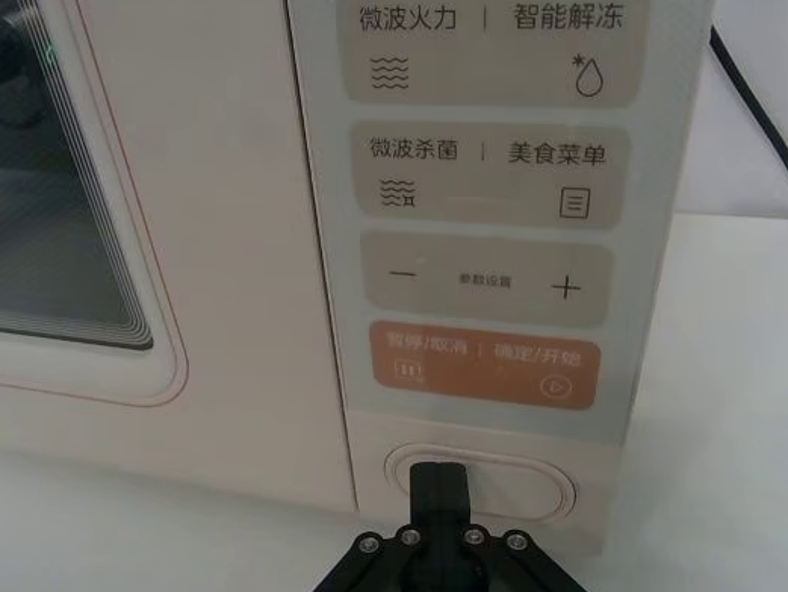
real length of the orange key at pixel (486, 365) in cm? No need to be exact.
6 cm
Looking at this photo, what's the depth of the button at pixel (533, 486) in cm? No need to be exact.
18 cm
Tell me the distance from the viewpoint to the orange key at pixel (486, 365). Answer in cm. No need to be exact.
16 cm
